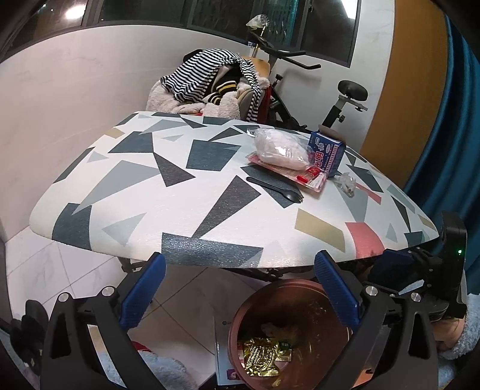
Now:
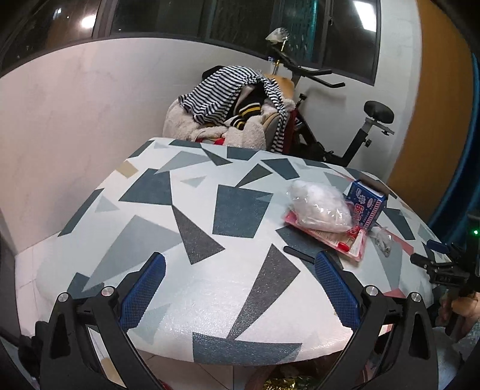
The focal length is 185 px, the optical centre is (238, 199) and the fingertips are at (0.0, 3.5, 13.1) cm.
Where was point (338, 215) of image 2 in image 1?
[294, 151]
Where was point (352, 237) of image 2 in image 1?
[311, 174]
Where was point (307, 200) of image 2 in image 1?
[265, 138]
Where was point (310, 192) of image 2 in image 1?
[267, 133]
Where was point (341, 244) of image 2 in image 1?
[300, 176]
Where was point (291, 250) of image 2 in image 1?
[253, 180]
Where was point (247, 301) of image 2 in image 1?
[211, 210]
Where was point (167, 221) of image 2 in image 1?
[148, 162]
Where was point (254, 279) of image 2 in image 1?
[219, 197]
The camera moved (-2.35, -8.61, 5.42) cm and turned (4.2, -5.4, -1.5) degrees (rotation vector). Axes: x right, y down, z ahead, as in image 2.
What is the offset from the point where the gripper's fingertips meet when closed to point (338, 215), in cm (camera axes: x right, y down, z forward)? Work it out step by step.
In image 1: (294, 151)
Lens distortion: too large to triangulate
Depth ≈ 25.3 cm
Right of the camera ≈ 15.3 cm
Down from the camera ≈ 2.5 cm
Offset = (right, down, depth) - fingertips = (15.3, 2.5, 25.3) - (0.0, 3.5, 13.1) = (15.3, -1.0, 12.2) cm
Between the fingers? no
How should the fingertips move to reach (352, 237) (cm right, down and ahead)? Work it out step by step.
In image 1: (311, 174)
Lens distortion: too large to triangulate
Depth ≈ 27.1 cm
Right of the camera ≈ 19.6 cm
Down from the camera ≈ 6.5 cm
Offset = (right, down, depth) - fingertips = (19.6, 6.5, 27.1) - (0.0, 3.5, 13.1) = (19.6, 3.0, 14.0) cm
Between the fingers? no
